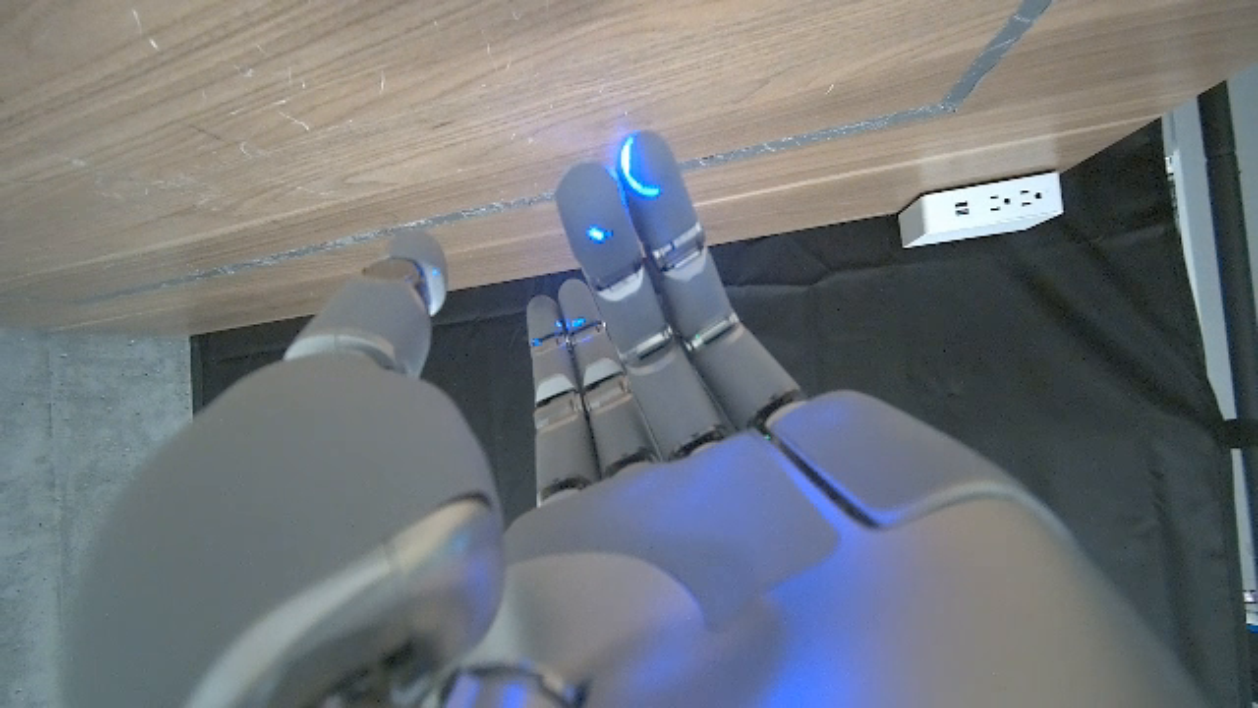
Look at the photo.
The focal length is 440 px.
the power strip real width (cm): 5.5
estimated depth of the power strip (cm): 49.6
